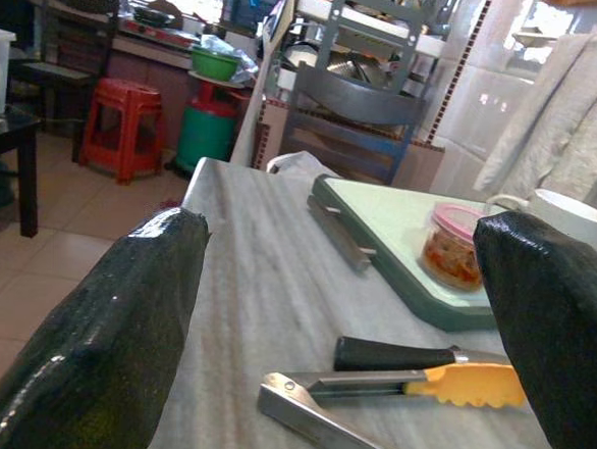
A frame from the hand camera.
What depth does the camera see the spot at pixel (555, 138) at, in mm? No need to be exact.
=> 799 millimetres
Give the depth of the spot at pixel (236, 341) relative to the camera. Give it in mm. No need to be exact.
=> 259 millimetres
Please determine how far apart the spot at pixel (341, 61) and the spot at pixel (297, 79) are. Give it in mm. No need to be exact.
=> 183 millimetres
